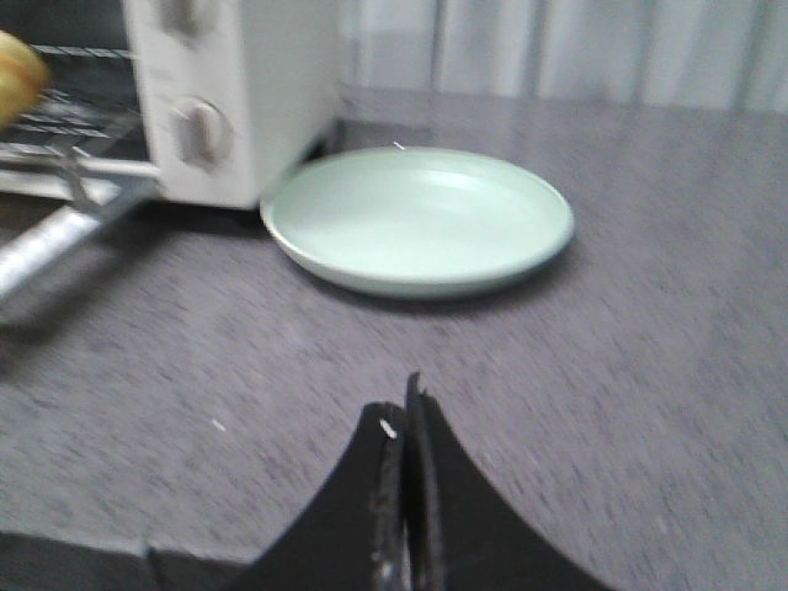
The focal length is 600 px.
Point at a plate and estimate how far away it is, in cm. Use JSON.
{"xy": [392, 222], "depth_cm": 42.2}
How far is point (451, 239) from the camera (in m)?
0.401
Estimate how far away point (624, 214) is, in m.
0.446
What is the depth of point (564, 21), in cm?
66.9
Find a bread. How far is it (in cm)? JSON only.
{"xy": [22, 70], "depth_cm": 37.3}
